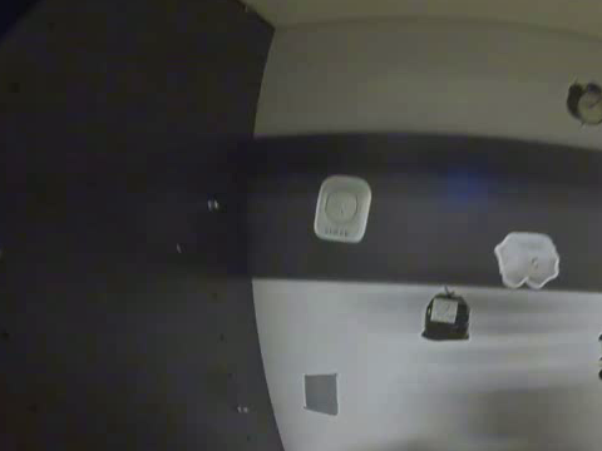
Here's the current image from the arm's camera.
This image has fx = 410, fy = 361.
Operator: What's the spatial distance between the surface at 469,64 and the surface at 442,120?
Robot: 5.5 centimetres
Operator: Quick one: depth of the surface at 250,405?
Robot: 28.4 centimetres
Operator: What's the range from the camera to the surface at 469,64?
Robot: 26.0 centimetres
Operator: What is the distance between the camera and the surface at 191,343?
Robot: 22.9 centimetres
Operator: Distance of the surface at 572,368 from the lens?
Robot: 24.1 centimetres
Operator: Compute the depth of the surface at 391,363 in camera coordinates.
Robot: 29.5 centimetres
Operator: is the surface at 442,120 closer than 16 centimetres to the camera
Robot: no
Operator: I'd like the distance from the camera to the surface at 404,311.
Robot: 28.8 centimetres
